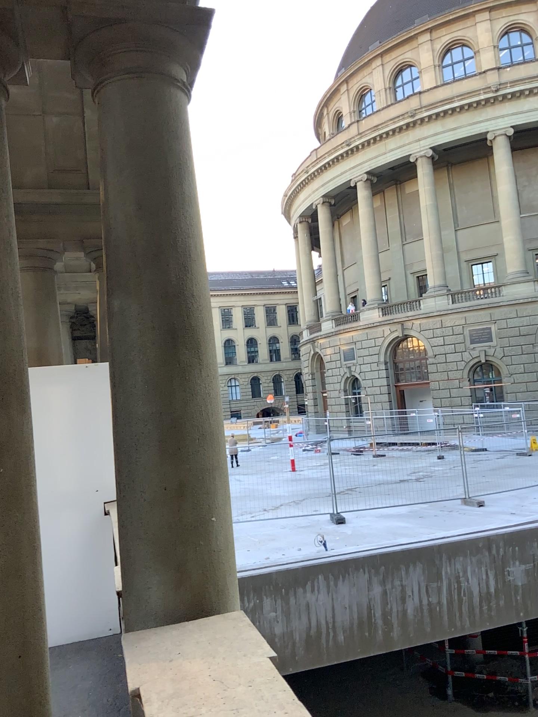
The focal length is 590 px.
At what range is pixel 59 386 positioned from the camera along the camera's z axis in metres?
4.80

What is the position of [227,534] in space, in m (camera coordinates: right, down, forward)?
(-0.14, 0.65, 2.09)

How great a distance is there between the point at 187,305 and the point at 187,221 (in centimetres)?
33

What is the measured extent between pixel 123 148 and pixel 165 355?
2.54 feet

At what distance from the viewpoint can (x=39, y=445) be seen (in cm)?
472

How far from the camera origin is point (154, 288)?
6.82ft

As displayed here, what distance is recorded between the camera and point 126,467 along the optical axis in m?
2.06

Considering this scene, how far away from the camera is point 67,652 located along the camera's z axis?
422cm

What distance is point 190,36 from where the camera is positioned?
2.24m

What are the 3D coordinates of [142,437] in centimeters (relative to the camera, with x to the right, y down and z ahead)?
(-43, 29, 203)

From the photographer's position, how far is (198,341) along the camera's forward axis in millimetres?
2148

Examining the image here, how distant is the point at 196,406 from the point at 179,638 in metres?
0.74

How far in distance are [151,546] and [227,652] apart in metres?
0.52

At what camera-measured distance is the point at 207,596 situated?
2.01 m

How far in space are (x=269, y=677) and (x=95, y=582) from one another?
3.54m

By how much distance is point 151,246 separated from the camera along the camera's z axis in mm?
2094

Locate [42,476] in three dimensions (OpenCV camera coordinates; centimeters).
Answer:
(-175, 97, 462)

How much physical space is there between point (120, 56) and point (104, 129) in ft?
0.86
